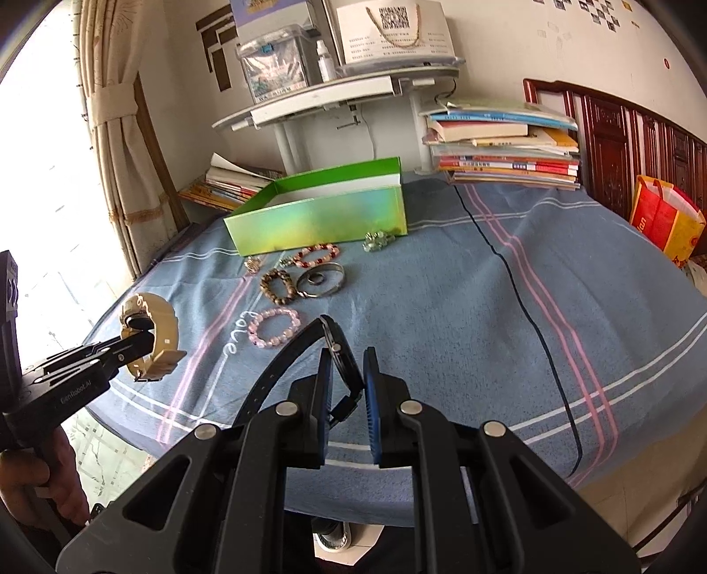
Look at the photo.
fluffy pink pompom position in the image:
not in view
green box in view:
yes
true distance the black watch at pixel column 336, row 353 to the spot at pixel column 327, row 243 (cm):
30
